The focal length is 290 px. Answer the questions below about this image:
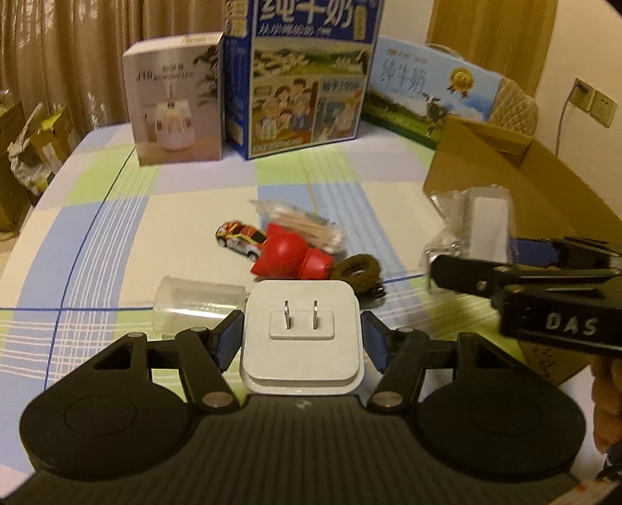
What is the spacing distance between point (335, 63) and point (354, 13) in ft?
0.29

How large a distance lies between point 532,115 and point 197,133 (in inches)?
37.78

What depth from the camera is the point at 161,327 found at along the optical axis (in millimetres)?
209

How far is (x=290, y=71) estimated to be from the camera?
1.149 feet

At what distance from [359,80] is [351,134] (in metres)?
0.10

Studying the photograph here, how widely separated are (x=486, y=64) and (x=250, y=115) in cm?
67.9

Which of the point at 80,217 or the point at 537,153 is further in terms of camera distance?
the point at 537,153

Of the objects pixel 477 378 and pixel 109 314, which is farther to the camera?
pixel 109 314

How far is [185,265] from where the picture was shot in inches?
10.78

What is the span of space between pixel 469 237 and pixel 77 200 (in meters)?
0.46

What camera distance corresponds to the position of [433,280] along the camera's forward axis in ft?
0.49

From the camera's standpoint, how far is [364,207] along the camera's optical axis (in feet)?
1.21

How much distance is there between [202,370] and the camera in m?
0.07

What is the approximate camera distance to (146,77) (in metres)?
0.29

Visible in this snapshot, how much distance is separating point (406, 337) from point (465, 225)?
8.7 centimetres

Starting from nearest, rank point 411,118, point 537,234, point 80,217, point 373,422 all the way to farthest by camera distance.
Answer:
1. point 373,422
2. point 537,234
3. point 80,217
4. point 411,118

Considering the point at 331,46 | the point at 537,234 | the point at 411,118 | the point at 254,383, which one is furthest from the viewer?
the point at 411,118

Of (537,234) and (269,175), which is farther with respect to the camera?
(269,175)

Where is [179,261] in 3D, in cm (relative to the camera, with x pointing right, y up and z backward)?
(-12.6, -1.6, -27.6)

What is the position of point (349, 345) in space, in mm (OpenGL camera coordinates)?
(19, -41, -115)

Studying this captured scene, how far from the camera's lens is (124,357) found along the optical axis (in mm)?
78

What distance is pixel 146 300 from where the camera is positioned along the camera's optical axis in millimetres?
239

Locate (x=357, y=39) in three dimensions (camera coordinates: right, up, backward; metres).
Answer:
(0.083, 0.320, -0.359)
